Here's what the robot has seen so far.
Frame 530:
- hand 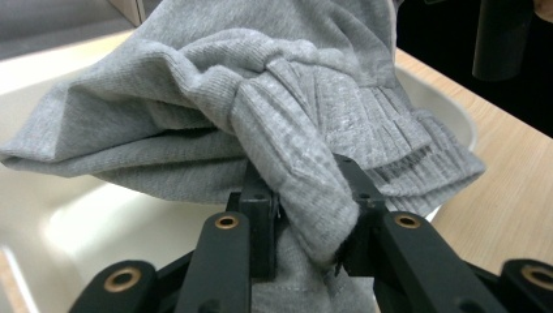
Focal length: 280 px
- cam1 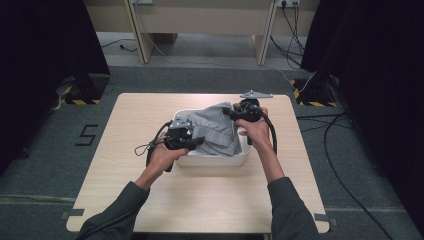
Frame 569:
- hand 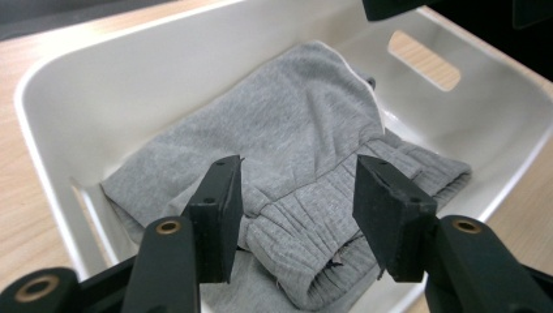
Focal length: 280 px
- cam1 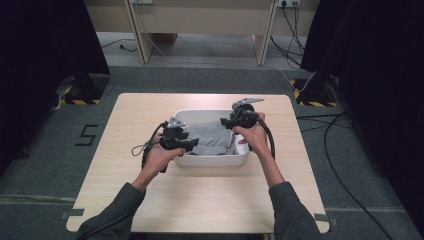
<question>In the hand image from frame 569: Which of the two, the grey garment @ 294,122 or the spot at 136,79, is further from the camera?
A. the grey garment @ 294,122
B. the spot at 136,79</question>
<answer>A.</answer>
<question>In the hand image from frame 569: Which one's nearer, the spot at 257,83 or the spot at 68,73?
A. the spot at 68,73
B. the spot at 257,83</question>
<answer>A.</answer>
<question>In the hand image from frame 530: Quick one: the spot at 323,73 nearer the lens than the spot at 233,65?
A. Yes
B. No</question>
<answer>B.</answer>
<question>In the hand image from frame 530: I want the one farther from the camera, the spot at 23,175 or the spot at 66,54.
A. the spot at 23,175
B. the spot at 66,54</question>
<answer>B.</answer>
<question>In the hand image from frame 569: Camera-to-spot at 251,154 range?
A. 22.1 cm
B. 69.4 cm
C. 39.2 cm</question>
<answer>A.</answer>
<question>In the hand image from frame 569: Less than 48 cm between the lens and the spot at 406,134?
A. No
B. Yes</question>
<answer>B.</answer>
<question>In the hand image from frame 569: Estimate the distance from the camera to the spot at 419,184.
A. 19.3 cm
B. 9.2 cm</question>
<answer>A.</answer>
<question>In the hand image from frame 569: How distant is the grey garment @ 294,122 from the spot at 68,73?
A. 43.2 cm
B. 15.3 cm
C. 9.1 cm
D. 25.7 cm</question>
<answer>B.</answer>
